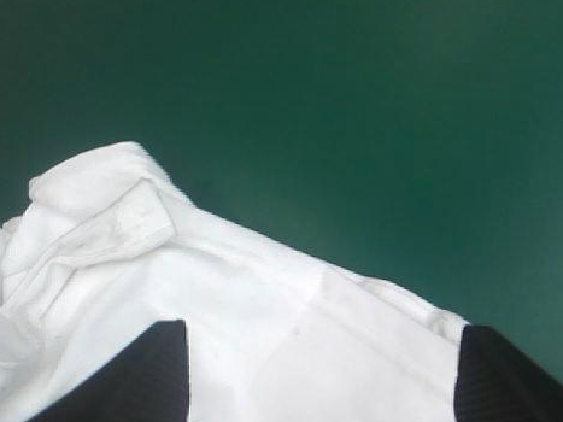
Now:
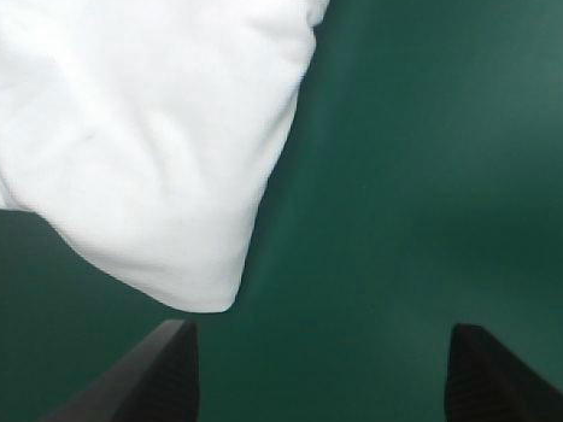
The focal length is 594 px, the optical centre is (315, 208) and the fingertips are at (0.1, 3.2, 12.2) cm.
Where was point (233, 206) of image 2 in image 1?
out of view
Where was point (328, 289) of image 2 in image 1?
out of view
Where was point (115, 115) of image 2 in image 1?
out of view
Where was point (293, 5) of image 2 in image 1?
[451, 420]
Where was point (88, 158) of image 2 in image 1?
out of view
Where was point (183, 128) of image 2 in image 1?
out of view
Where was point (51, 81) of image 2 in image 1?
[230, 417]
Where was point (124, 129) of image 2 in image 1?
out of view
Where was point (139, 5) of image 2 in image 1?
[318, 373]
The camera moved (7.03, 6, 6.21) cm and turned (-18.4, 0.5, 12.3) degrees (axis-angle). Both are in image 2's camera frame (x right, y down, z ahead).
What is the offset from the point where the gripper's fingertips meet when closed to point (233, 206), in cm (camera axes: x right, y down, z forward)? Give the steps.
Match in image 1: out of view, so can't triangulate
Estimated depth ≈ 21.2 cm
Right of the camera = (x - centre x) · depth / focal length = (233 - 315) · 21.2 / 594 = -2.9 cm
Down from the camera = (y - centre y) · depth / focal length = (206 - 208) · 21.2 / 594 = -0.1 cm
From the fingertips = (right, down, depth) - fingertips = (-2.9, -0.1, 21.2) - (0.1, 3.2, 12.2) = (-3.0, -3.3, 9.0) cm
Between the fingers? no
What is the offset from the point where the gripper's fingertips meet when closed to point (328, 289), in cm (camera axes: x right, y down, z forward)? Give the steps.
Match in image 1: out of view, so can't triangulate
Estimated depth ≈ 23.3 cm
Right of the camera = (x - centre x) · depth / focal length = (328 - 315) · 23.3 / 594 = 0.5 cm
Down from the camera = (y - centre y) · depth / focal length = (289 - 208) · 23.3 / 594 = 3.2 cm
From the fingertips = (right, down, depth) - fingertips = (0.5, 3.2, 23.3) - (0.1, 3.2, 12.2) = (0.4, 0.0, 11.1) cm
Between the fingers? no
